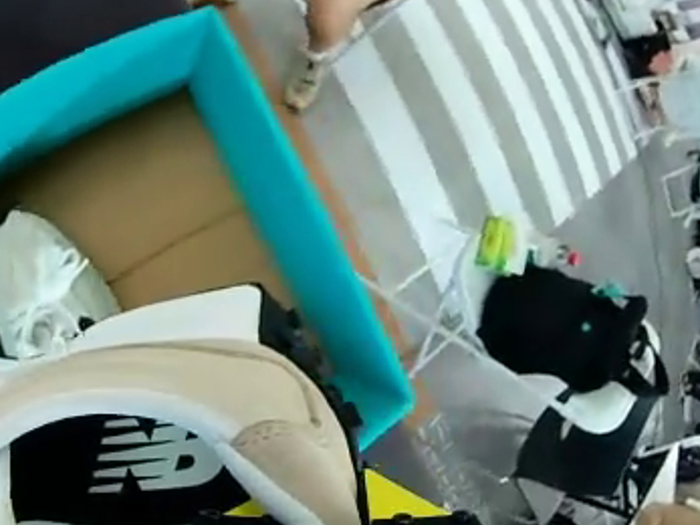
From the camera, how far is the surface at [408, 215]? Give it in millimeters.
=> approximately 1499 mm
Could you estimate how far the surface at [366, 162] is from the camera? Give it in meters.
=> approximately 1.425 m
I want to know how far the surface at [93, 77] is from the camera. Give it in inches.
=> approximately 10.4 in
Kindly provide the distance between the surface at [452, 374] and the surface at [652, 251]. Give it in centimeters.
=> approximately 236.4 cm
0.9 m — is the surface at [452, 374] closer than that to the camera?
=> no
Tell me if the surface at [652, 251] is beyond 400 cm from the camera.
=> no
